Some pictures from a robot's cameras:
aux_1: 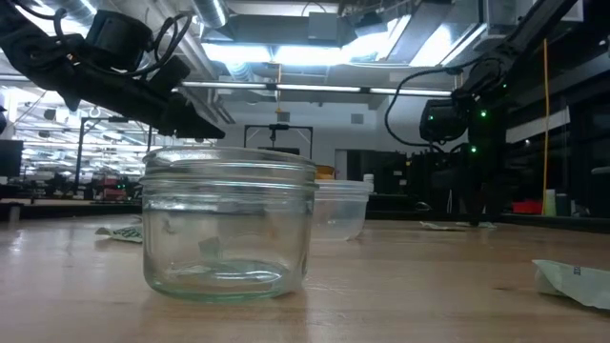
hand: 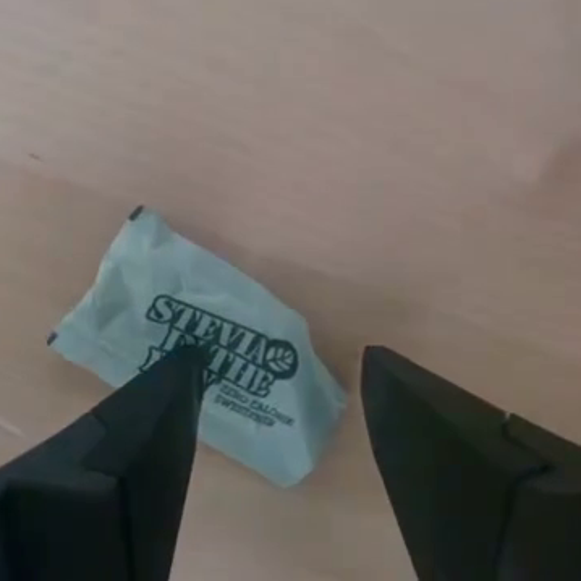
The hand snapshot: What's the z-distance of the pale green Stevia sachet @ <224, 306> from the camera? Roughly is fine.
10 centimeters
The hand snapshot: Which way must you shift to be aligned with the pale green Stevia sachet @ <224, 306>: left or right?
Left
